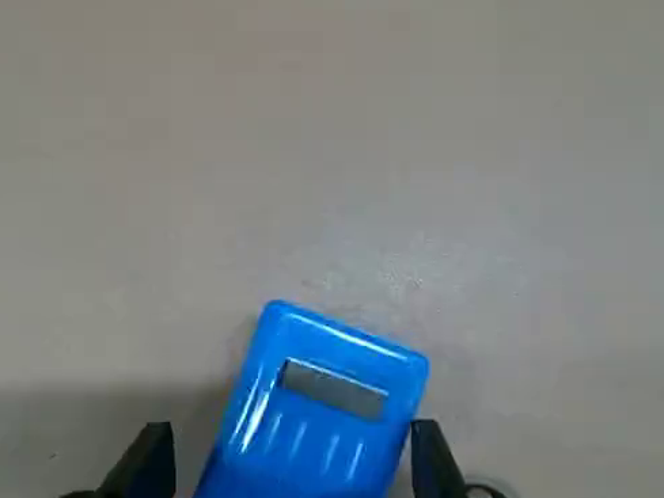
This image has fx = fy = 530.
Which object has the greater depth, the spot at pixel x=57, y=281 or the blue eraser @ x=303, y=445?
spot at pixel x=57, y=281
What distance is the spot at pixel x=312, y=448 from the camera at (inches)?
5.7
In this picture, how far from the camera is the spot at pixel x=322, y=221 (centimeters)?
19.0
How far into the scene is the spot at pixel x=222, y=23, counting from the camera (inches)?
8.0
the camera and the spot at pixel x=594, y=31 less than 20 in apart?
yep
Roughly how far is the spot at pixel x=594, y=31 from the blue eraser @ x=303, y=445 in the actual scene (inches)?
7.7
